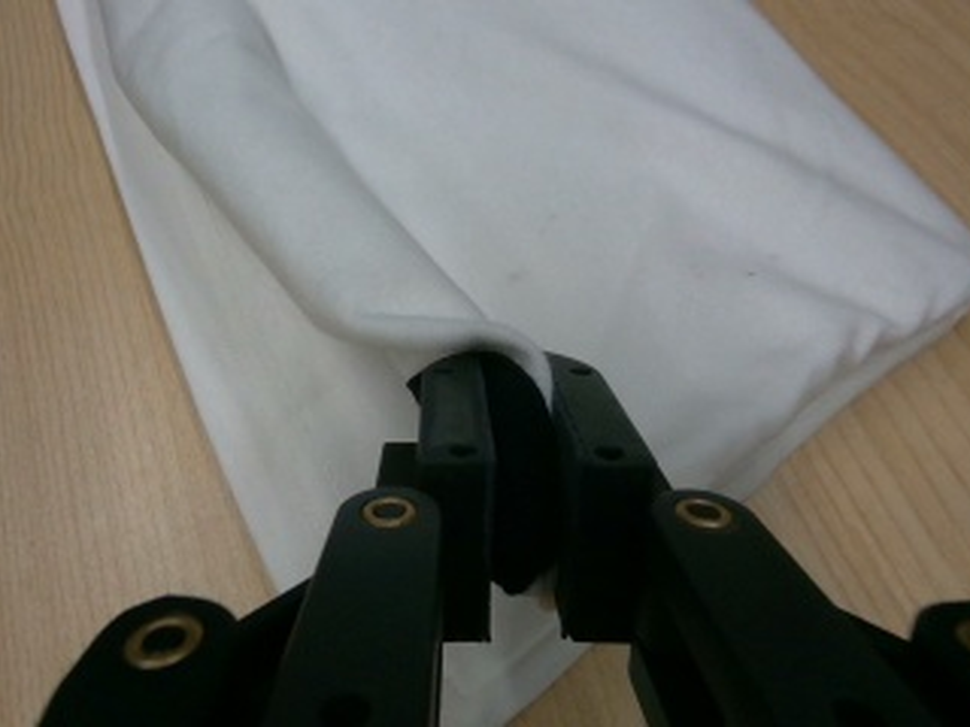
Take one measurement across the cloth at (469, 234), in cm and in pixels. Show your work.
True span ~ 20.0 cm
Endpoints: (157, 296), (889, 152)
Apparent span = sqrt((889 - 157)**2 + (296 - 152)**2) = 746 px
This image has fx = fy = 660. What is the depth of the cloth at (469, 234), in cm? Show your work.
Depth = focal length * true span / apparent span = 660 * 20.0 / 746 = 17.7 cm
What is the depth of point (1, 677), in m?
0.118
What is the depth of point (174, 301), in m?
0.150
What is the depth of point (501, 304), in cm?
16.4
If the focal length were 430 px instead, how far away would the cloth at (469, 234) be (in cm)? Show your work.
Depth = focal length * true span / apparent span = 430 * 20.0 / 746 = 11.5 cm
